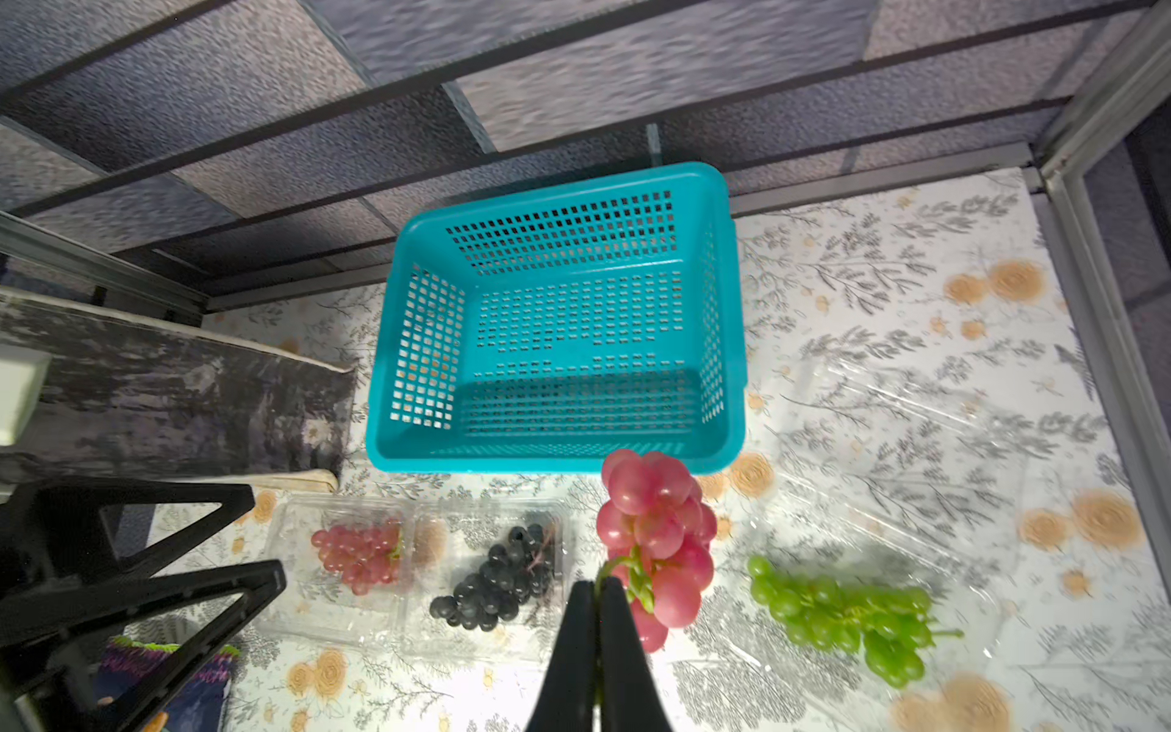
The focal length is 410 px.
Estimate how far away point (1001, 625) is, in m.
0.32
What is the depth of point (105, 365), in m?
0.35
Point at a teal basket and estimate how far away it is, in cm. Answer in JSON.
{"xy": [563, 333], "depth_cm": 48.7}
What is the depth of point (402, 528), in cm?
42.4
